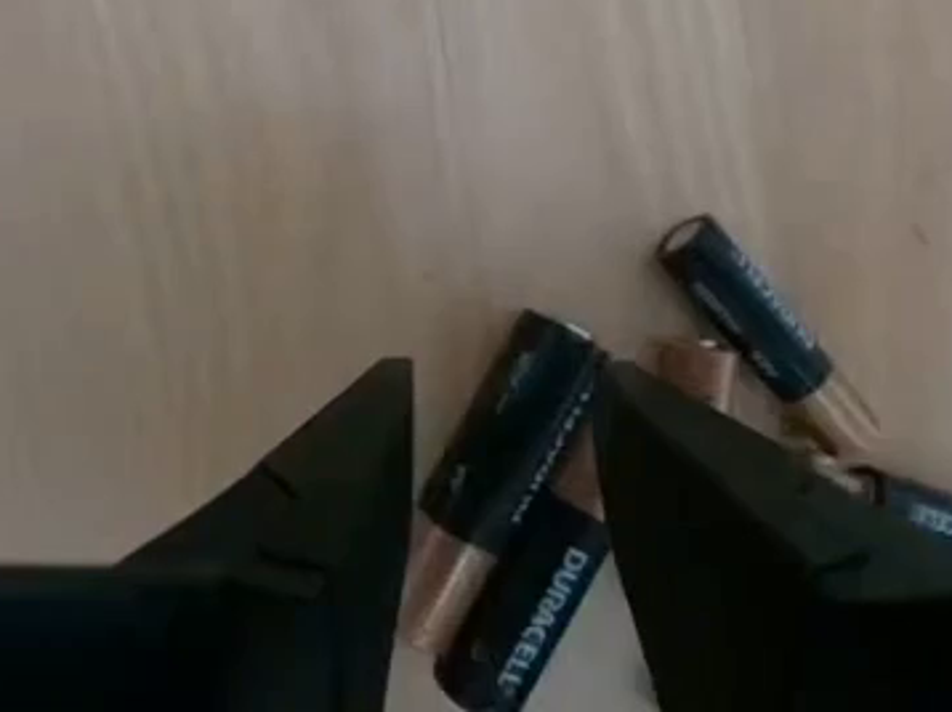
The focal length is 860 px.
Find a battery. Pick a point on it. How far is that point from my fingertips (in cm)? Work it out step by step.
Where the fingertips would meet: at (513, 387), depth ≈ 10.9 cm
Battery: at (525, 415), depth ≈ 11.8 cm
Forward = object depth − fingertip depth = 11.8 − 10.9 = 0.9 cm
Right of the fingertips ≈ 0.3 cm
Down from the fingertips ≈ 0.6 cm
Straight-line distance = √(forward² + right² + down²) = √(0.9² + 0.3² + 0.6²) = 1.1 cm
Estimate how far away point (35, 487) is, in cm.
11.7
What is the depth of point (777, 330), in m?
0.127
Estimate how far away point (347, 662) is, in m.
0.061
